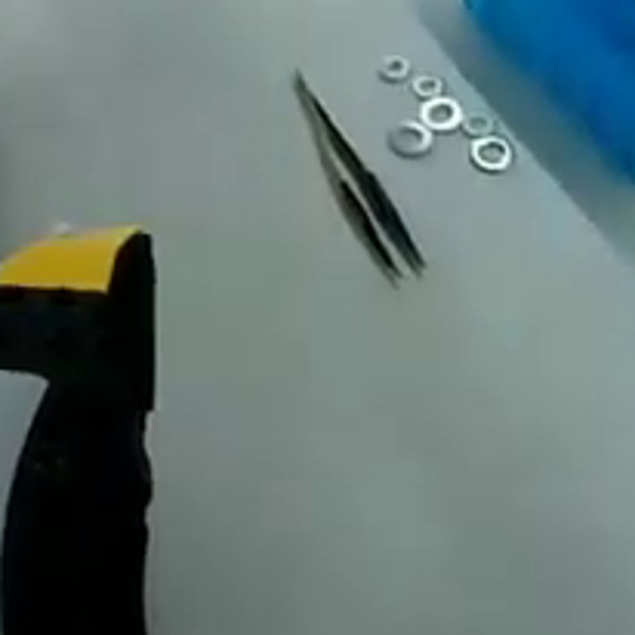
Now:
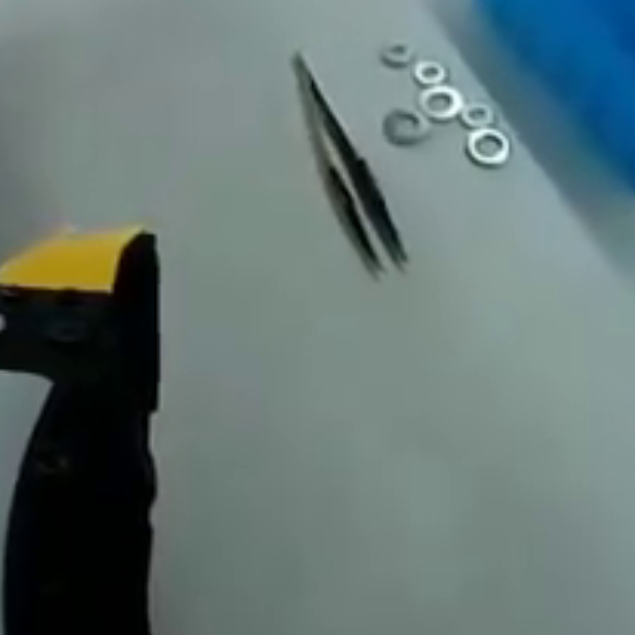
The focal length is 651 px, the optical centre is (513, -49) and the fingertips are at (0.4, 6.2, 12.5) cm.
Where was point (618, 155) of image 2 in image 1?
[616, 154]
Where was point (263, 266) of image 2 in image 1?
[281, 281]
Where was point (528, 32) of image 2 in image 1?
[521, 41]
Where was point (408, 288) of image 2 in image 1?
[421, 294]
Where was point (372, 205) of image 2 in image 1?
[385, 216]
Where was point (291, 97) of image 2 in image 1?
[294, 116]
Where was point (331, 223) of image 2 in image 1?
[345, 235]
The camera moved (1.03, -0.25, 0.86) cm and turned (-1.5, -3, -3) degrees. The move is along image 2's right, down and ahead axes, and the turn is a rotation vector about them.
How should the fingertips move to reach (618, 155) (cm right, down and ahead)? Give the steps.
Match in image 1: (616, 154)
Lens distortion: small
Without the rotation = (616, 154) rotated by (1.5, 3, 3) degrees = (640, 143)
Parallax in x = 640 − 618 = 22 px
Pixels from centre = 640 − 513 = 127 px
Depth = (focal length × move right − pixels from centre × move ahead) ÷ parallax = (651 × 1.03 − 127 × 0.86) ÷ 22 = (670.53 − 109.22) ÷ 22 = 561.31 ÷ 22 = 25.5 cm
Right of the camera ≈ 4.3 cm
Down from the camera ≈ 8.4 cm
Offset = (right, down, depth) − fingertips = (4.3, 8.4, 25.5) − (0.4, 6.2, 12.5) = (3.9, 2.2, 13.0) cm
Between the fingers? no
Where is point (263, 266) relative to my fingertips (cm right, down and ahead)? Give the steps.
Match in image 1: (281, 281)
Lens distortion: noticeable, but triangulation still works here
Without the rotation = (281, 281) rotated by (1.5, 3, 3) degrees = (305, 243)
Parallax in x = 305 − 263 = 42 px
Pixels from centre = 305 − 513 = -208 px
Depth = (focal length × move right − pixels from centre × move ahead) ÷ parallax = (651 × 1.03 − (-208) × 0.86) ÷ 42 = (670.53 − (-178.88)) ÷ 42 = 849.41 ÷ 42 = 20.2 cm
Right of the camera ≈ -9.0 cm
Down from the camera ≈ 11.3 cm
Offset = (right, down, depth) − fingertips = (-9.0, 11.3, 20.2) − (0.4, 6.2, 12.5) = (-9.4, 5.1, 7.7) cm
Between the fingers? no
